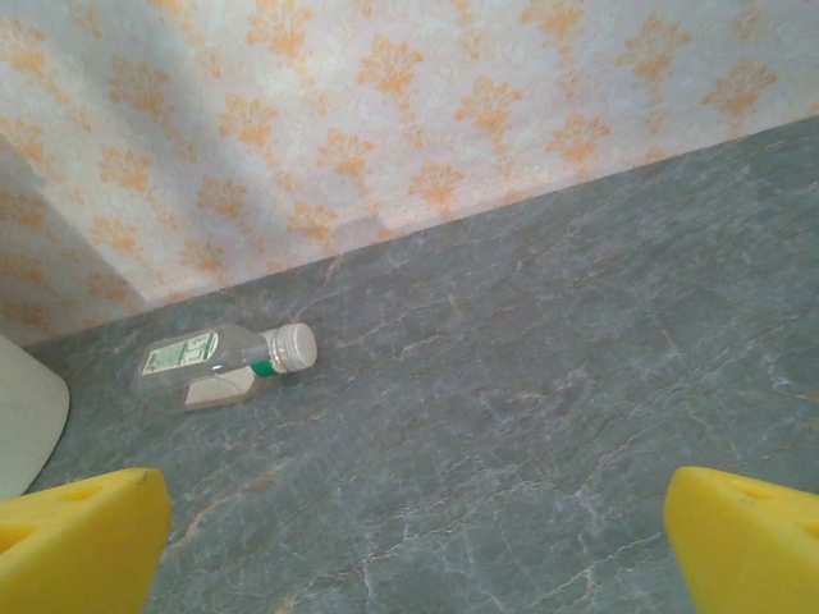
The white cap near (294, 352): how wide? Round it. about 0.04 m
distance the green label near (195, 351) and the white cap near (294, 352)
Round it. about 0.09 m
